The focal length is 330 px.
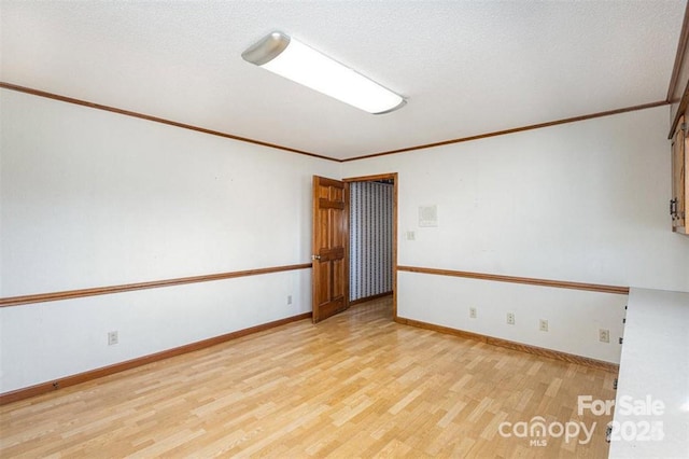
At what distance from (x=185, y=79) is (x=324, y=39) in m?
1.16

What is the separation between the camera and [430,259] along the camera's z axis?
14.0 ft

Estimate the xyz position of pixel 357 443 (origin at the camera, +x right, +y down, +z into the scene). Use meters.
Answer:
(0.08, 1.32, 2.05)

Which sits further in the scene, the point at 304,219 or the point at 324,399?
the point at 304,219

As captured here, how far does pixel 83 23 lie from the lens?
175cm

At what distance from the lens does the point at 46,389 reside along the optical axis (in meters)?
2.66

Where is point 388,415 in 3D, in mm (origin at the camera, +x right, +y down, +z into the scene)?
(308, 1314, 2352)

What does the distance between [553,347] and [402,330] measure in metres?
1.65

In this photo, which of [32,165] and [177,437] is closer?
[177,437]

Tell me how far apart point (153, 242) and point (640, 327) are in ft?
12.5

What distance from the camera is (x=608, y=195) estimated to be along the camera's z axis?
120 inches

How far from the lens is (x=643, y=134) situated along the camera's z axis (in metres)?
2.88

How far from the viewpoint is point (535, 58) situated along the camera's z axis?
2.08 meters

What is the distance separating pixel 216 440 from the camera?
2086mm

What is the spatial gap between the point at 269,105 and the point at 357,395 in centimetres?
252

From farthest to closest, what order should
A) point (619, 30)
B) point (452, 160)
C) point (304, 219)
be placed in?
1. point (304, 219)
2. point (452, 160)
3. point (619, 30)

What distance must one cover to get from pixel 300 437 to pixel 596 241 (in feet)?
10.1

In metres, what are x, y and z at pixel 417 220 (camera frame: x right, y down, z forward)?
(0.96, -0.12, 4.41)

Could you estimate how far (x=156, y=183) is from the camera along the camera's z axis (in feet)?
10.8

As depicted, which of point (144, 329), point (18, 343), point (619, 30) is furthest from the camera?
point (144, 329)

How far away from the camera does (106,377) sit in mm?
2928

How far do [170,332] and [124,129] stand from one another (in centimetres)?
201
